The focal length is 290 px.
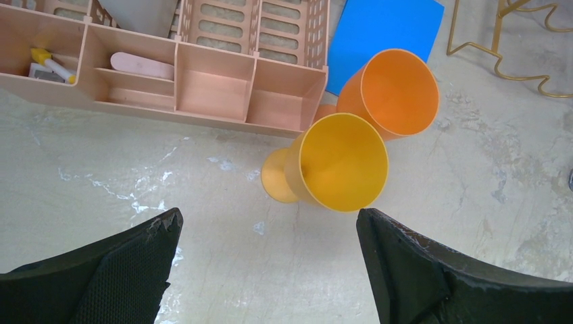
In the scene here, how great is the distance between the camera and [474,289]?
0.064 m

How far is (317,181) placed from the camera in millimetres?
332

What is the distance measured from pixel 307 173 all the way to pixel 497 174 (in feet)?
1.230

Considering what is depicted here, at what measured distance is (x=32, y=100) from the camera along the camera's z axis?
318mm

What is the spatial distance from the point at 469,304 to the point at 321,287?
35.6cm

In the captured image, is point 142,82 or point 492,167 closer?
point 142,82

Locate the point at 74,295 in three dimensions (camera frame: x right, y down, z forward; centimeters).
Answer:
(-5.6, 3.4, 7.4)

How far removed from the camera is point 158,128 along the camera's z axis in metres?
0.359

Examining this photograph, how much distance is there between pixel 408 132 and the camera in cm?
27.3

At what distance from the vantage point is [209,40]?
15.15 inches

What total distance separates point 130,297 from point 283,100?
0.336m

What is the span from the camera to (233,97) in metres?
0.363

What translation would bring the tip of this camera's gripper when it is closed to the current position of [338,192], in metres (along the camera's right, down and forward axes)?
(0.056, 0.003, 0.143)

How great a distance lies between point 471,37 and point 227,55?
461 millimetres

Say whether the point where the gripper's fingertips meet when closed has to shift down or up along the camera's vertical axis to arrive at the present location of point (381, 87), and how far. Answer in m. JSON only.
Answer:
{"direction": "up", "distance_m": 0.110}

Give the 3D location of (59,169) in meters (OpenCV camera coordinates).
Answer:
(-0.263, 0.006, 0.326)

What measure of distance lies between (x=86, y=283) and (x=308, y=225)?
0.334 metres

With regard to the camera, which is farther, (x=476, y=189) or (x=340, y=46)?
(x=476, y=189)

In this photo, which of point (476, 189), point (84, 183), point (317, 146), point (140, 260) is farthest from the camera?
point (476, 189)

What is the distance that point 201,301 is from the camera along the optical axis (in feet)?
1.155

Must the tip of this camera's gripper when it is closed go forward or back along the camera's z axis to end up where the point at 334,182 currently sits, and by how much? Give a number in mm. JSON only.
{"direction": "forward", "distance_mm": 163}

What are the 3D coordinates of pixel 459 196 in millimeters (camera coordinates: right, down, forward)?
(278, 53, 474)

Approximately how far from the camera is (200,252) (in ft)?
1.173

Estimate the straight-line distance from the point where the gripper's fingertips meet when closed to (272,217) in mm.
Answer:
243

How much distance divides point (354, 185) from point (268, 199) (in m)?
0.142

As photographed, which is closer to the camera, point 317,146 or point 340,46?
point 317,146

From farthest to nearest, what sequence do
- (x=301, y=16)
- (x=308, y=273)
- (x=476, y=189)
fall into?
(x=476, y=189) > (x=301, y=16) > (x=308, y=273)
